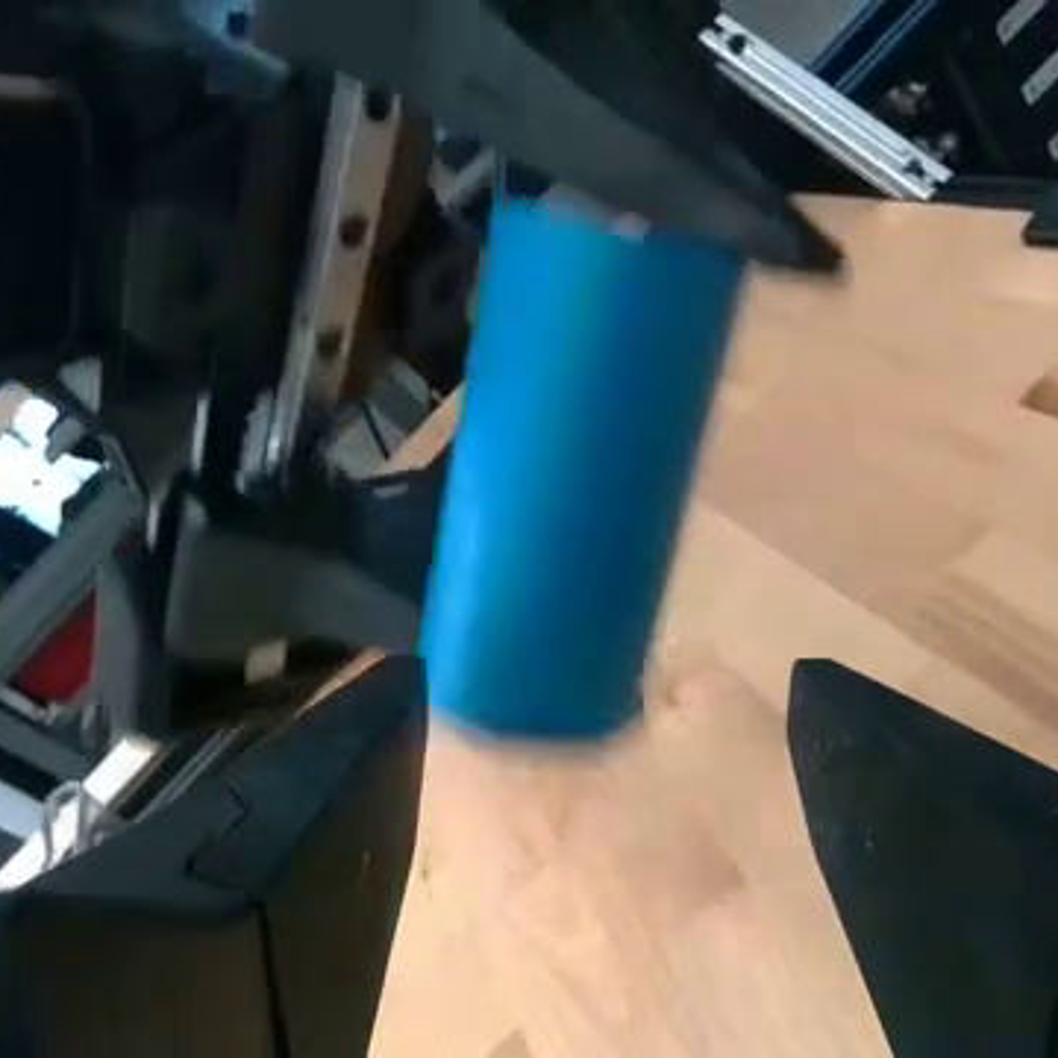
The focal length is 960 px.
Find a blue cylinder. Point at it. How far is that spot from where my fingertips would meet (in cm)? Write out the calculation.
Where the fingertips would meet: at (621, 706), depth ≈ 11.0 cm
Blue cylinder: at (606, 307), depth ≈ 9.8 cm
Forward = object depth - fingertip depth = 9.8 - 11.0 = -1.2 cm
Right of the fingertips ≈ -0.3 cm
Down from the fingertips ≈ -4.3 cm
Distance = √(forward² + right² + down²) = √((-1.2)² + (-0.3)² + (-4.3)²) = 4.5 cm
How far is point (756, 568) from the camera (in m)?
0.38
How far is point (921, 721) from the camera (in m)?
0.09
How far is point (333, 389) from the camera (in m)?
0.17
